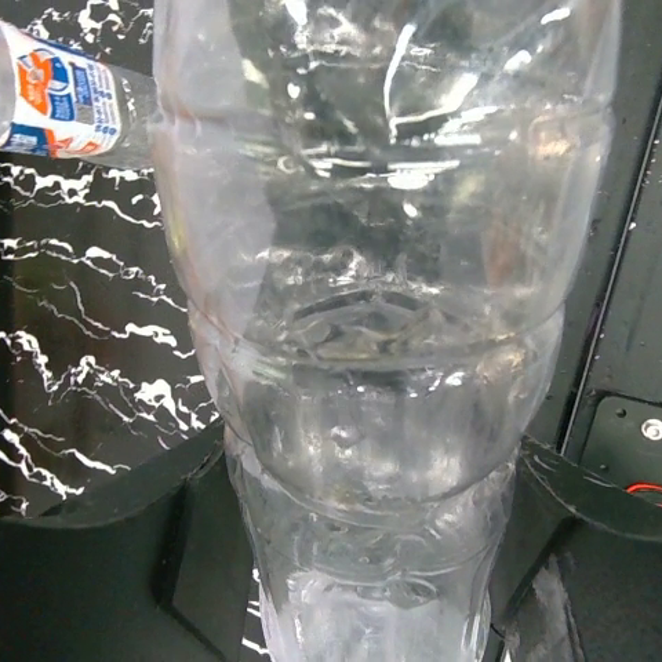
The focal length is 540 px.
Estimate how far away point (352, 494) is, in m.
0.082
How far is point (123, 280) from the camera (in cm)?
45.4
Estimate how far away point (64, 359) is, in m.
0.491
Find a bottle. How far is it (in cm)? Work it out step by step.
Position in the image: (15, 93)
Opposite edges: (35, 154), (50, 43)
Size in pixels = sqrt((50 - 35)**2 + (154 - 43)**2) = 112 px
Physical size ~ 6.2 cm
Depth = focal length * physical size / size in pixels = 540 * 6.2 / 112 = 29.9 cm
